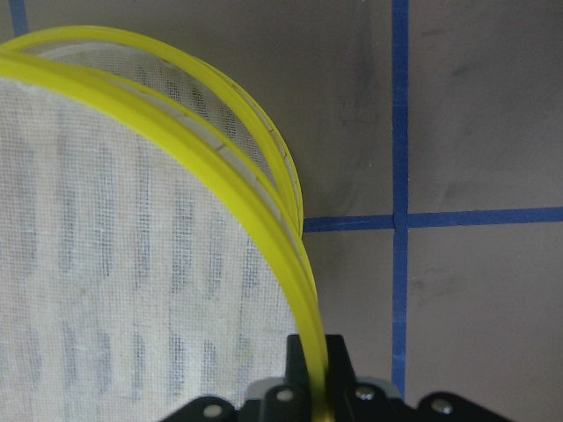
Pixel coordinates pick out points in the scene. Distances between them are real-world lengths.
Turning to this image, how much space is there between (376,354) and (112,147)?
0.237m

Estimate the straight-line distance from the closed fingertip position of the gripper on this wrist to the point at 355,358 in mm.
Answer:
158

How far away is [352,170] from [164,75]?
131 mm

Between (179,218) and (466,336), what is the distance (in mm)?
236

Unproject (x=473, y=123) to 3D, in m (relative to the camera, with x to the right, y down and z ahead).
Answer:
(0.121, -0.055, 0.263)

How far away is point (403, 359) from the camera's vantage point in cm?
30.2

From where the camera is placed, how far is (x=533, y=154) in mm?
266

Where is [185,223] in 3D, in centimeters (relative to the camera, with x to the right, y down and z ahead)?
(-4.1, 0.6, 16.5)

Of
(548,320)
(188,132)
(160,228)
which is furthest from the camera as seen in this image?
(548,320)

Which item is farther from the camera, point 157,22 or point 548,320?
point 548,320

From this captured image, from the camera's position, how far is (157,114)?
11.0 cm

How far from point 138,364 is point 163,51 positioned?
6.16 inches

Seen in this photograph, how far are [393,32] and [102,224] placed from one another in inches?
8.00

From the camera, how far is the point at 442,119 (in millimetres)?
264

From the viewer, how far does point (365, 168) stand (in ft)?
0.893

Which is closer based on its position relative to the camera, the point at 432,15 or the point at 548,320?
the point at 432,15

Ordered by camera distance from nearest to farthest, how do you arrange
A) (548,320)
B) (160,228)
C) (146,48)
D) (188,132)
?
(188,132) → (160,228) → (146,48) → (548,320)

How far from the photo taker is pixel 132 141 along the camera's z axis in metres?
0.157

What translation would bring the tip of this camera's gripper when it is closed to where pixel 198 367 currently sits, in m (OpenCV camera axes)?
(-0.049, 0.009, 0.015)

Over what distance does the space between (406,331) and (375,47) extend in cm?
19.8

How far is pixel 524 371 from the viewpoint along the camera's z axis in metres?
0.301

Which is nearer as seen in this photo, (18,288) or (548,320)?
(18,288)

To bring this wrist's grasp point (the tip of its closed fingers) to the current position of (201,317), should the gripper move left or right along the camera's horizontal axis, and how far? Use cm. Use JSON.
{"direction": "left", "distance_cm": 4.7}

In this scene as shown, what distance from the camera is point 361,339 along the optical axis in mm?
300

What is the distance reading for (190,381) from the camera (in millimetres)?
175

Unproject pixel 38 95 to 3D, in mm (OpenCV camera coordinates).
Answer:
(-93, -42, 152)

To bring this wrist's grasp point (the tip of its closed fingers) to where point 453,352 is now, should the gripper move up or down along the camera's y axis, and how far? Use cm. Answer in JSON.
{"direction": "down", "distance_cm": 4.6}
